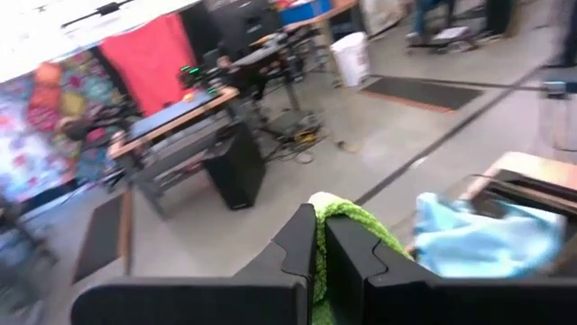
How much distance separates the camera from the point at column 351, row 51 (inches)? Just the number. 152.4
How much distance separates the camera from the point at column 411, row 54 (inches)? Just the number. 173.9
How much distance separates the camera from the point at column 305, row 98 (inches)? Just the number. 161.2
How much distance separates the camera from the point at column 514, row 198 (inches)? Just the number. 27.7
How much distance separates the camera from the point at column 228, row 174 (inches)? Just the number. 94.0
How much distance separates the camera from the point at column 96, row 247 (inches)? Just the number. 113.7
